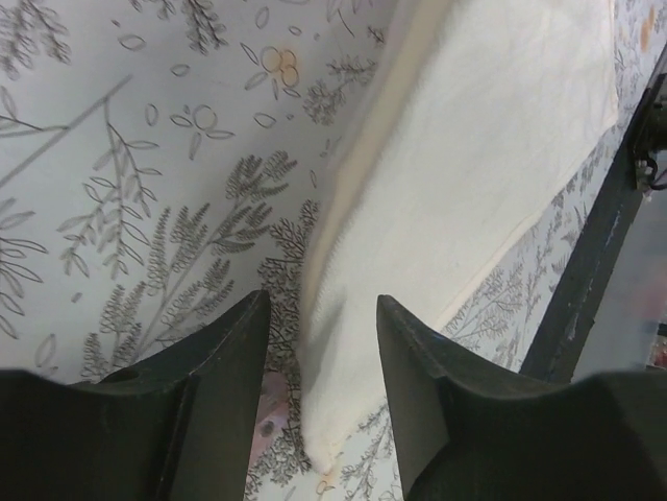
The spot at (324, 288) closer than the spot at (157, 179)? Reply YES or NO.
NO
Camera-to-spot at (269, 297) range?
154 mm
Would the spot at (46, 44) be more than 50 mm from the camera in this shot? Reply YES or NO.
YES
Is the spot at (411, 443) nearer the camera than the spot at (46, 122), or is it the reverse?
The spot at (411, 443)
